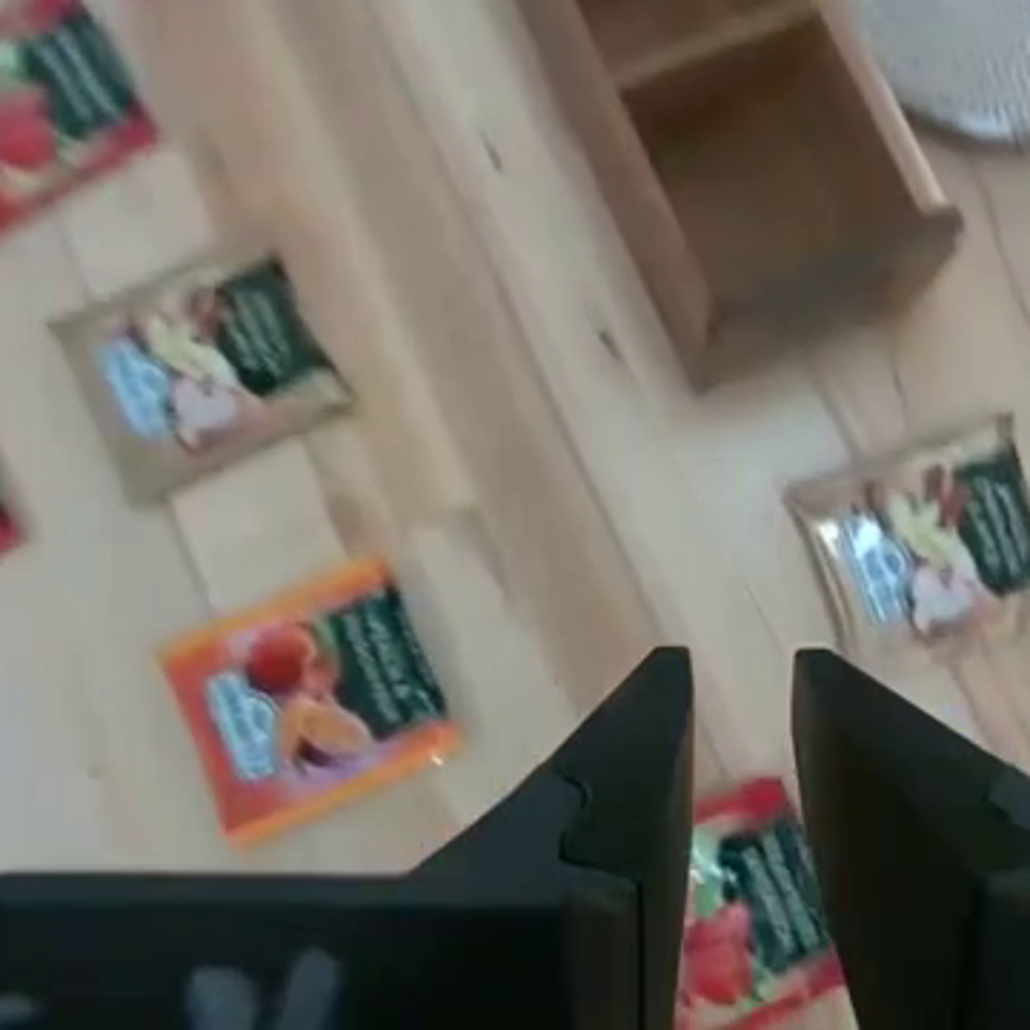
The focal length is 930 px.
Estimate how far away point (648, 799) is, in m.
0.07
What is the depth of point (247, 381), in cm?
29.6
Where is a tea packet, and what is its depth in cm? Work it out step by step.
Position in the image: (919, 519)
Endpoints: (896, 452), (959, 646)
Size in pixels = √((959 − 896)² + (646 − 452)²) = 204 px
Actual size ≈ 6.3 cm
Distance from the camera = focal length × actual size ÷ size in pixels = 930 × 6.3 ÷ 204 = 28.7 cm
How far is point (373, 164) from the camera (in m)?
0.31
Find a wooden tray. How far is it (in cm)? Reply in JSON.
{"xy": [773, 195], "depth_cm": 30.1}
